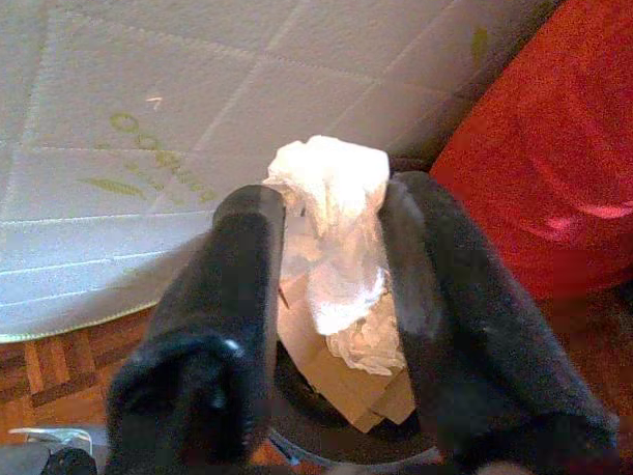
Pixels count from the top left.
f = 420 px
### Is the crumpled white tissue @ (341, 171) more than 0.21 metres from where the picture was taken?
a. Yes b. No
b. No

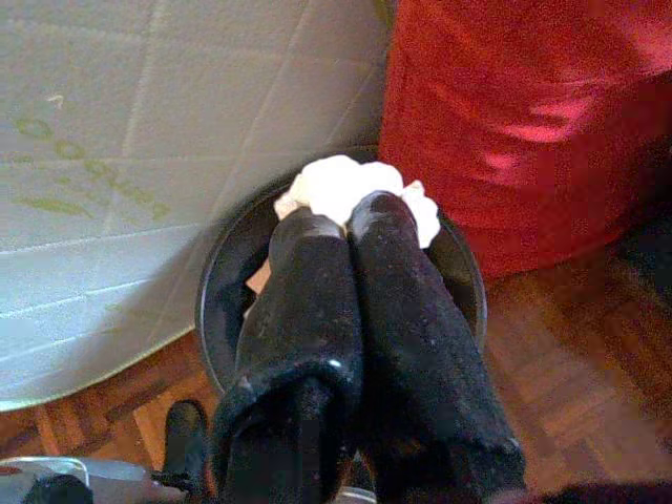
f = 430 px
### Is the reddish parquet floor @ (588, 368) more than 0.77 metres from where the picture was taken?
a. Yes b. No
b. No

